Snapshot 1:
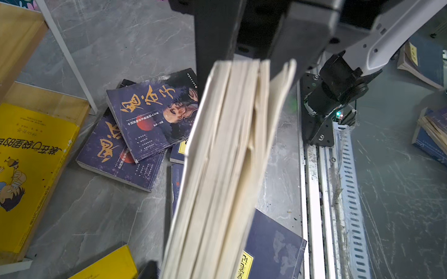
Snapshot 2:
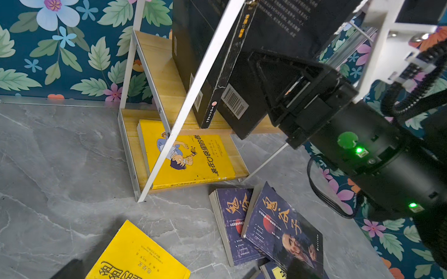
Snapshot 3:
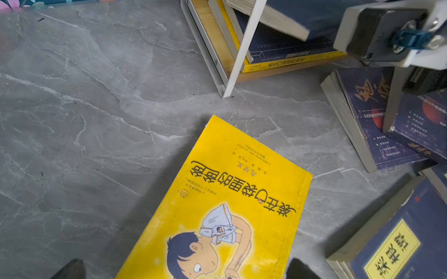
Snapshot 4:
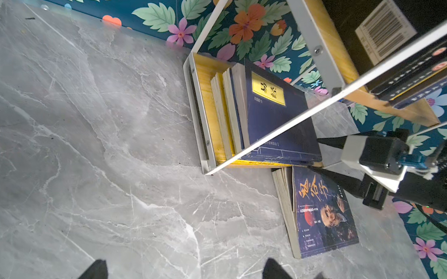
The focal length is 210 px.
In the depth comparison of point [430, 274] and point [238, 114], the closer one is point [238, 114].
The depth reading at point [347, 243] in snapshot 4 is 46.2cm.
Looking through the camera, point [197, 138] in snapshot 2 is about 48.7cm away.
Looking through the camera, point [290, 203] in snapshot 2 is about 62.5cm away.
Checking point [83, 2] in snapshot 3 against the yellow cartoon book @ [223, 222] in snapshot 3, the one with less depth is the yellow cartoon book @ [223, 222] in snapshot 3.
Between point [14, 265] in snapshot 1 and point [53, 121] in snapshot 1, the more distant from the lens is point [53, 121] in snapshot 1.
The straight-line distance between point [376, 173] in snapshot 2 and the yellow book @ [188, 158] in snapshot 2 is 31.6cm.
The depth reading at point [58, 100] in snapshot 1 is 35.9cm.
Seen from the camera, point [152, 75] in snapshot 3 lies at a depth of 30.3cm.
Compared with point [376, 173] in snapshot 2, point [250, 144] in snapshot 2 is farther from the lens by 48.7cm.
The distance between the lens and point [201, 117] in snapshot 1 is 6.5cm.
